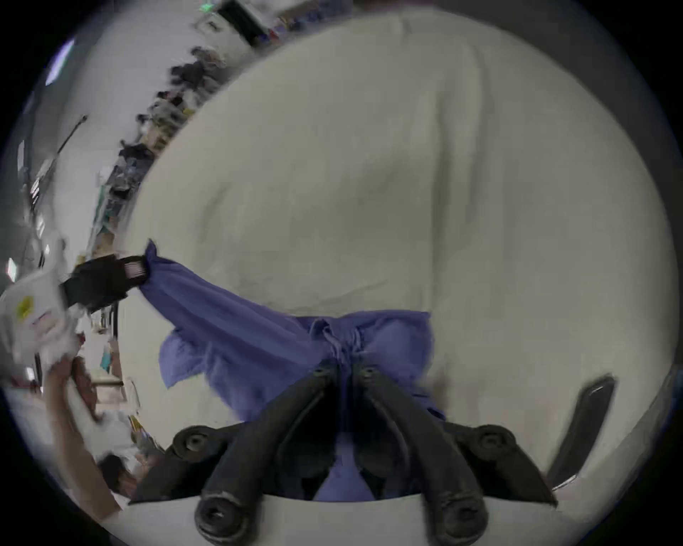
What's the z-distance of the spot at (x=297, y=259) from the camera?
9.1 in
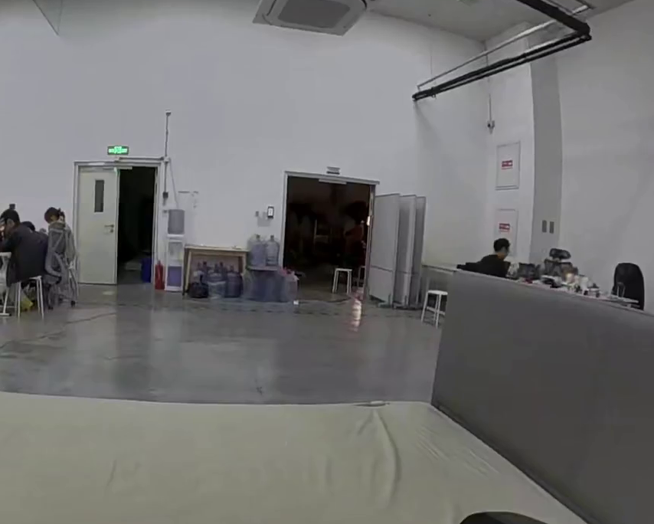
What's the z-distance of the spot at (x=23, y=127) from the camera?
227.6 in
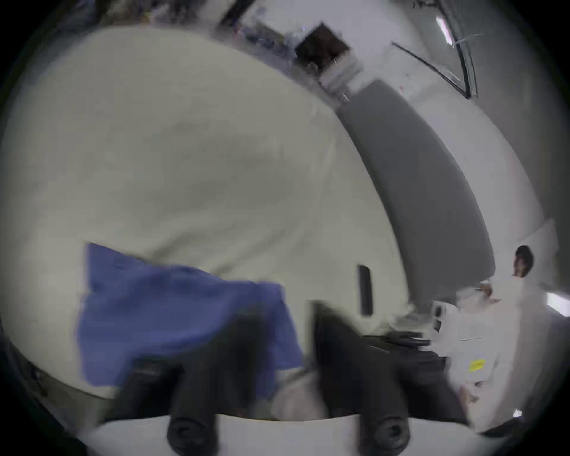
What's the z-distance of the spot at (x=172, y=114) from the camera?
10.0 in
